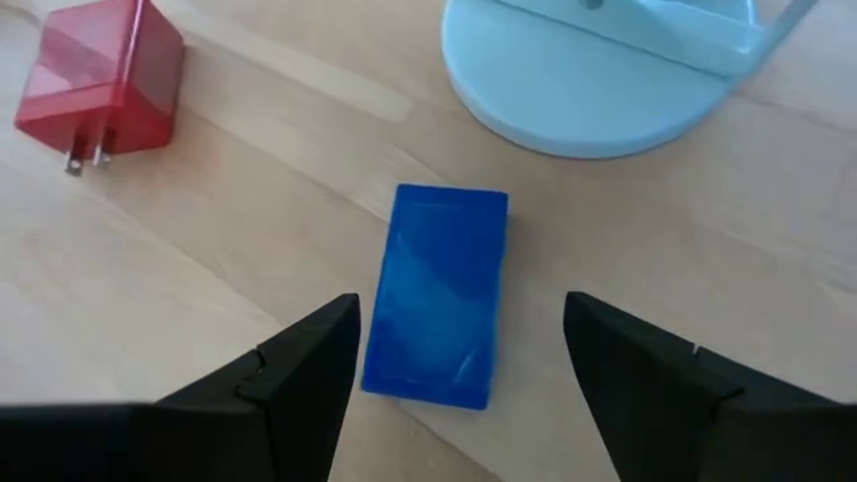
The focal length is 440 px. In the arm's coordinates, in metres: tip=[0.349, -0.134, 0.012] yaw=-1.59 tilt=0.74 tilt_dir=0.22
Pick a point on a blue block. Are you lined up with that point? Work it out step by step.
Blue block: pixel (438, 291)
Where the gripper would land, going straight down: (472, 317)
Gap right in the image ~ -0.009 m
Gap up in the image ~ 0.007 m
Image right, in the arm's axes = (cos(yaw), sin(yaw)) = (cos(-1.59), sin(-1.59)) = (-0.019, -1.000)
Image up, in the arm's axes = (-sin(yaw), cos(yaw)) = (1.000, -0.019)
Move = gap right * image right + gap up * image up = -0.009 * (-0.019, -1.000) + 0.007 * (1.000, -0.019) = (0.007, 0.009) m
Target = tip + move = (0.349, -0.134) + (0.007, 0.009) = (0.356, -0.125) m
Length of the move = sqrt(0.007**2 + 0.009**2) = 0.011 m
Lined up (within 0.02 m)? 0.011 < 0.02, so yes
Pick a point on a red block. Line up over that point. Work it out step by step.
Red block: pixel (99, 81)
Where the gripper would land, going straight down: (472, 317)
Gap right in the image ~ -0.133 m
Gap up in the image ~ 0.087 m
Image right, in the arm's axes = (cos(yaw), sin(yaw)) = (cos(-1.59), sin(-1.59)) = (-0.019, -1.000)
Image up, in the arm's axes = (-sin(yaw), cos(yaw)) = (1.000, -0.019)
Move = gap right * image right + gap up * image up = -0.133 * (-0.019, -1.000) + 0.087 * (1.000, -0.019) = (0.090, 0.131) m
Target = tip + move = (0.349, -0.134) + (0.090, 0.131) = (0.439, -0.003) m
Length of the move = sqrt(0.090**2 + 0.131**2) = 0.159 m
Lined up already (within 0.02 m)? 0.159 >= 0.02, so no
